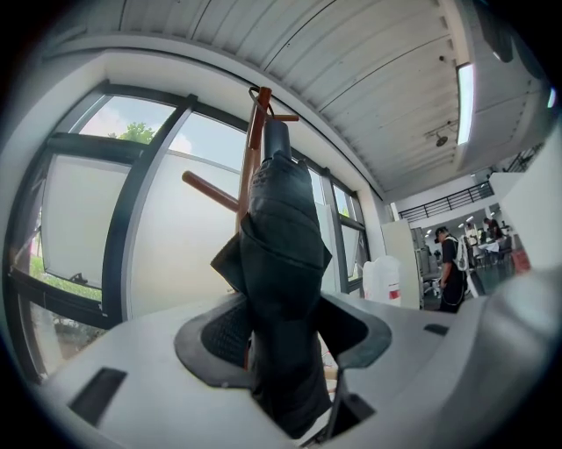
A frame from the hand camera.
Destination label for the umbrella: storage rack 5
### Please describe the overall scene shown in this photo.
A dark, folded umbrella hangs from a wooden stand in front of large, dark-framed windows, with the jaws of a gripper close to it. The room has a pale ridged ceiling with a bright strip light. On the right, a person in dark clothing with a light-coloured bag stands in the background.

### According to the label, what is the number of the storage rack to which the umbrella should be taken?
The umbrella should be taken to storage rack 5.

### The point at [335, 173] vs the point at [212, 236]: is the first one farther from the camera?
Yes.

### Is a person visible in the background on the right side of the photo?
Yes, one is visible.

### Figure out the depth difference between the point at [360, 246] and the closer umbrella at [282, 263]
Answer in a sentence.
The point at [360, 246] is farther by 175.4cm.

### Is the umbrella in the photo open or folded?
It is folded.

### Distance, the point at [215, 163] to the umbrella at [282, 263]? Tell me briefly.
Roughly 96.0cm in a straight line.

